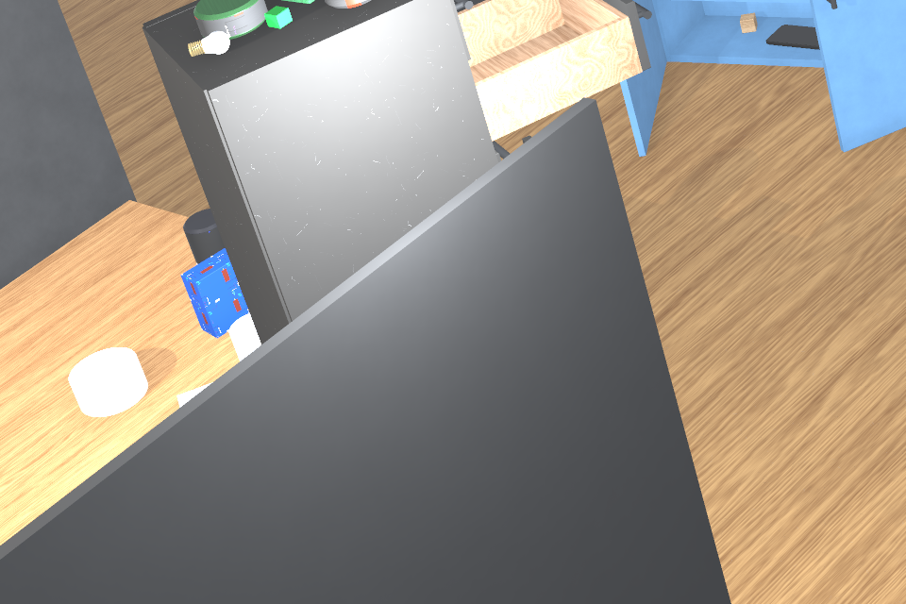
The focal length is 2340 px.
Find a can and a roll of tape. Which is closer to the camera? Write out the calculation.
Can: pixel (229, 16), depth ≈ 276.5 cm
Roll of tape: pixel (108, 381), depth ≈ 326.4 cm
Compare the depths: 276.5 < 326.4
Closer to the camera: can
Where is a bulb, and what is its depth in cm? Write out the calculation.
Pixel: (210, 44)
Edges: (188, 45), (228, 41)
Apparent span = √((228 − 188)² + (45 − 41)²) = 40 px
Real span ≈ 5.0 cm
Distance = focal length × real span / apparent span = 2340 × 5.0 / 40 = 292.5 cm
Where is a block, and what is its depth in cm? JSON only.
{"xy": [277, 17], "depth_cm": 276.4}
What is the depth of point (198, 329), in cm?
341.4
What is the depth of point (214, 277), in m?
3.345
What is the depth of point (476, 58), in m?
3.066
